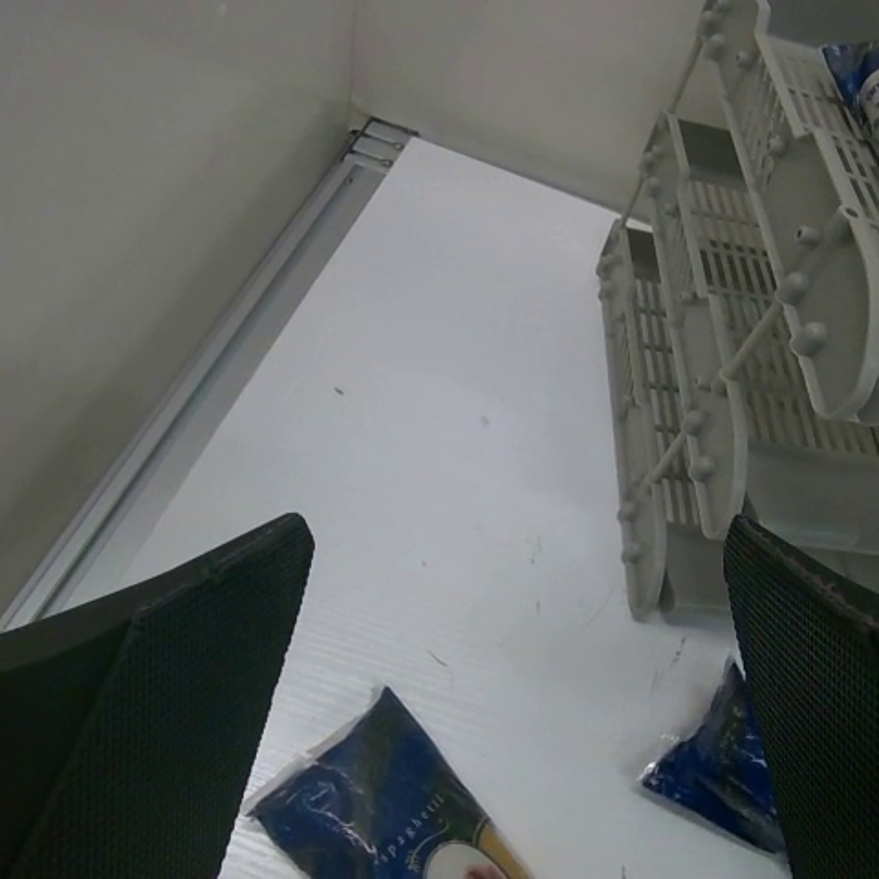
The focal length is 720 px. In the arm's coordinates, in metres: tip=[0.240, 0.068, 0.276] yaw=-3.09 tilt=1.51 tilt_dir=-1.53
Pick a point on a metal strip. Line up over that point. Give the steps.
Metal strip: at (222, 365)
Going straight down, the gripper lands at: (403, 771)
Error right in the image ≈ -0.152 m
Error up in the image ≈ 0.257 m
Image right, in the arm's axes = (cos(yaw), sin(yaw)) = (cos(-3.09), sin(-3.09)) = (-0.999, -0.052)
Image up, in the arm's axes = (-sin(yaw), cos(yaw)) = (0.052, -0.999)
Move = error right · image right + error up · image up = -0.152 · (-0.999, -0.052) + 0.257 · (0.052, -0.999) = (0.165, -0.249) m
Goal = tip + move = (0.240, 0.068) + (0.165, -0.249) = (0.405, -0.181) m
Length of the move = √(0.165² + (-0.249)²) = 0.299 m
Already lined up (within 0.02 m)? 0.299 ≥ 0.02, so no
